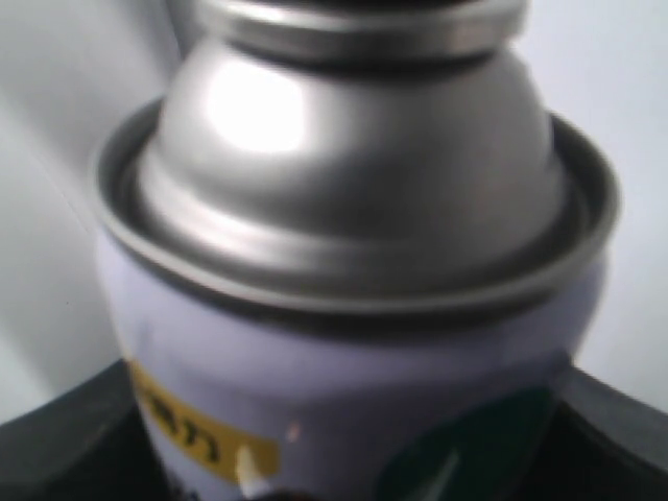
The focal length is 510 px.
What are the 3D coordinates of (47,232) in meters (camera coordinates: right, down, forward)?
(-0.382, 0.006, 0.697)

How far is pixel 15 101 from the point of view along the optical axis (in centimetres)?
60.8

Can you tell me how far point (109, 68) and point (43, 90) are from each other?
0.261ft

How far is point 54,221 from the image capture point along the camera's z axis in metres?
0.69

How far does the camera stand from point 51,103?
0.63 m

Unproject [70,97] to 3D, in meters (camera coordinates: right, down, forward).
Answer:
(-0.321, -0.159, 0.636)

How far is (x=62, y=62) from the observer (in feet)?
2.02

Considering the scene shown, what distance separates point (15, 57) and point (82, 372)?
1.569 feet

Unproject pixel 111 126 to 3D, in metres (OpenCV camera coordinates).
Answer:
(-0.289, -0.131, 0.676)

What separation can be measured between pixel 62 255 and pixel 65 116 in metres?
0.20

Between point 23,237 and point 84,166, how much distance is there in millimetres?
124

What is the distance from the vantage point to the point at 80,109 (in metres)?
0.65

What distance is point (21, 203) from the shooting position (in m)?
0.66

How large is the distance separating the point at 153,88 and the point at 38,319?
37.1 centimetres

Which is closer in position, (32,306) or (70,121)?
(70,121)

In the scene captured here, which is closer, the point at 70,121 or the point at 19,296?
the point at 70,121

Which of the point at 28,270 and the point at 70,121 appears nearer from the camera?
the point at 70,121

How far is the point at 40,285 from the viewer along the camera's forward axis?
2.376 ft

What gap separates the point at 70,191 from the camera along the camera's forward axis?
68.3 cm

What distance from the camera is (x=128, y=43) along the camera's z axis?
2.111 feet

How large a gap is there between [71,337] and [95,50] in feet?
1.39
